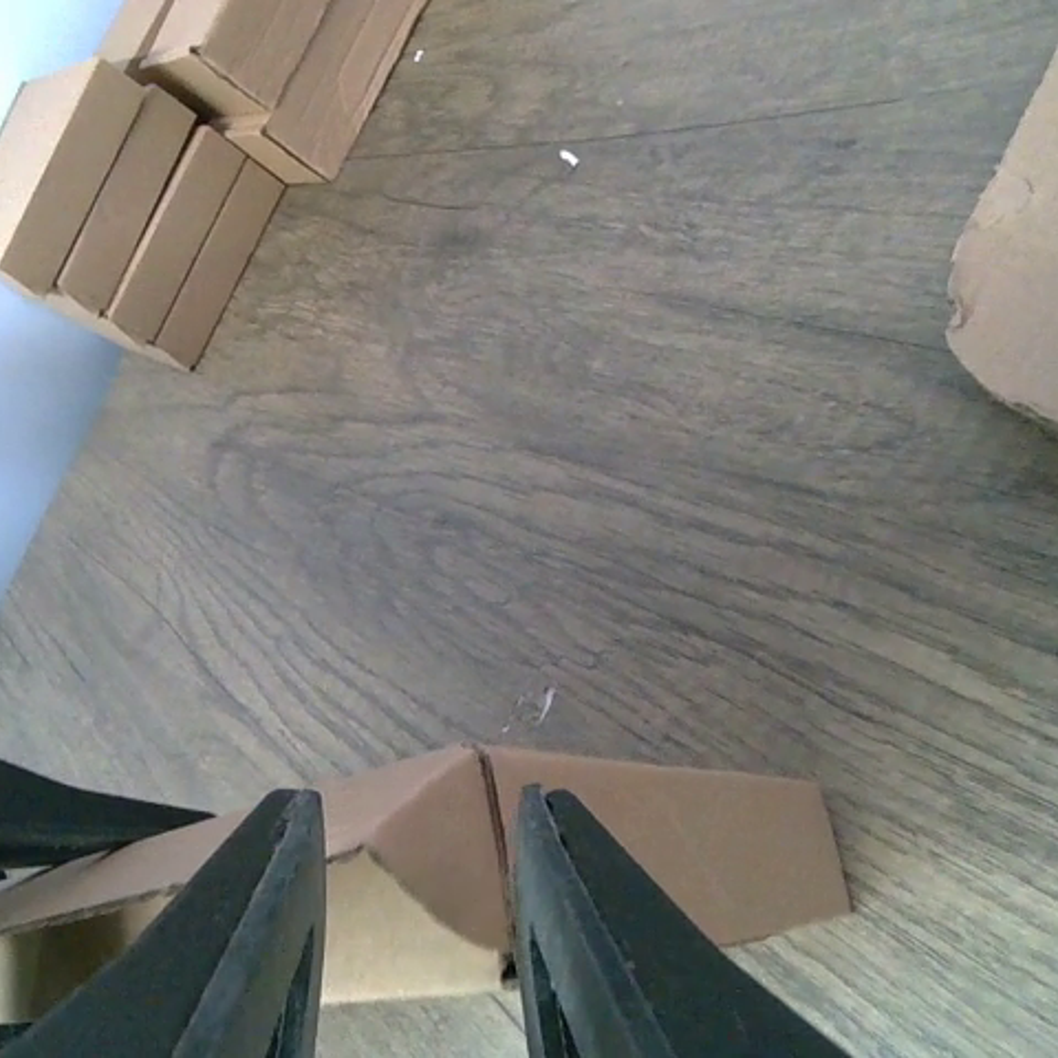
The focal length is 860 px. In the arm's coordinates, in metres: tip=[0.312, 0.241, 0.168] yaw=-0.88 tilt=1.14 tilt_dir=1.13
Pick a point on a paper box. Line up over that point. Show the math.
Paper box: pixel (741, 847)
Spot straight below the gripper: (883, 936)
Gap right in the image ≈ -0.007 m
Gap up in the image ≈ 0.014 m
Image right, in the arm's axes = (cos(yaw), sin(yaw)) = (cos(-0.88), sin(-0.88)) = (0.637, -0.771)
Image up, in the arm's axes = (-sin(yaw), cos(yaw)) = (0.771, 0.637)
Move = gap right × image right + gap up × image up = -0.007 × (0.637, -0.771) + 0.014 × (0.771, 0.637) = (0.006, 0.014) m
New position = tip + move = (0.312, 0.241) + (0.006, 0.014) = (0.318, 0.255) m
Distance to move = √(0.006² + 0.014²) = 0.015 m
Already lined up (within 0.02 m)? 0.015 < 0.02, so yes
